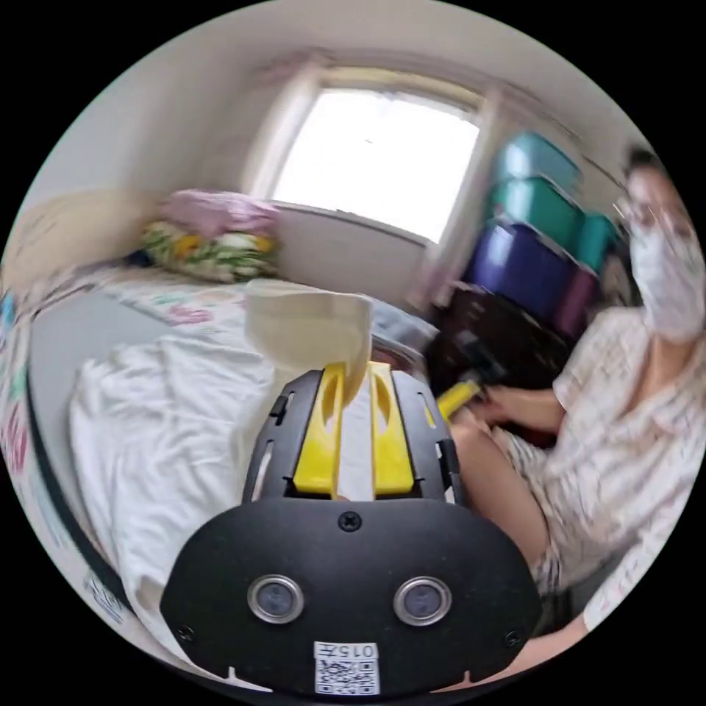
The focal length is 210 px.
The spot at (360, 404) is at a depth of 50.3 centimetres.
